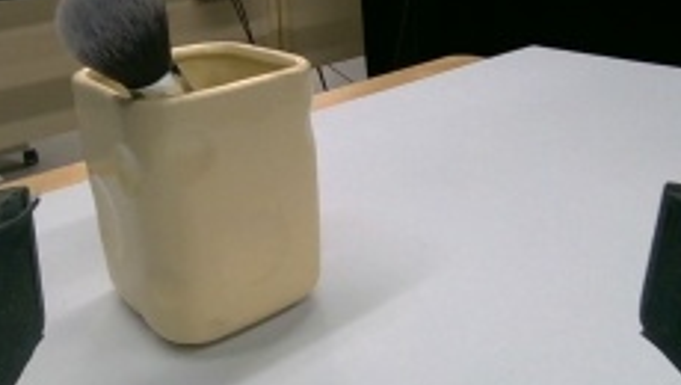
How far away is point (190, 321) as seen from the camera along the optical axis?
0.256 m

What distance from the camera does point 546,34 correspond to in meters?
1.494

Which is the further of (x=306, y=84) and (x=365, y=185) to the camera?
(x=365, y=185)

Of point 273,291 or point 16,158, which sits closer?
point 273,291

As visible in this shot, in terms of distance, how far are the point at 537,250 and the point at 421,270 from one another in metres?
0.062

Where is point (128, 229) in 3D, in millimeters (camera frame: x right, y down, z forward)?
(-85, 15, 250)

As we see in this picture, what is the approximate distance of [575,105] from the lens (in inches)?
21.59

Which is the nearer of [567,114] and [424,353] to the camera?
[424,353]

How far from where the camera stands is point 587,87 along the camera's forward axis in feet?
1.948

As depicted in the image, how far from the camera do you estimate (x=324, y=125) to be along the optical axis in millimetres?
527

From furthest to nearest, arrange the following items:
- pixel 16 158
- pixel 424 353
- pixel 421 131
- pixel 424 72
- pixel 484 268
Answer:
pixel 16 158
pixel 424 72
pixel 421 131
pixel 484 268
pixel 424 353

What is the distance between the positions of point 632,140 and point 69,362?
15.64 inches

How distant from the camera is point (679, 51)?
1.234m

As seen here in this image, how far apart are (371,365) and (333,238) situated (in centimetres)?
10.7

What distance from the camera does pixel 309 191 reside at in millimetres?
275

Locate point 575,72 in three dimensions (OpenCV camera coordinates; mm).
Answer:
(224, -116, 643)

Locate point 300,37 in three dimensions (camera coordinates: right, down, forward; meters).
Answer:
(-0.118, -0.445, 1.824)

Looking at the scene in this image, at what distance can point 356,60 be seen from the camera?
2.017m

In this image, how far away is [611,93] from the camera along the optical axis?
0.578 meters

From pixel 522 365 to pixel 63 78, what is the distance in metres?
1.395

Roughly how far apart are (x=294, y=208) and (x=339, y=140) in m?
0.226

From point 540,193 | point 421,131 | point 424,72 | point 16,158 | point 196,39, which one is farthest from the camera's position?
point 16,158

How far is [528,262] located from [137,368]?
0.627ft
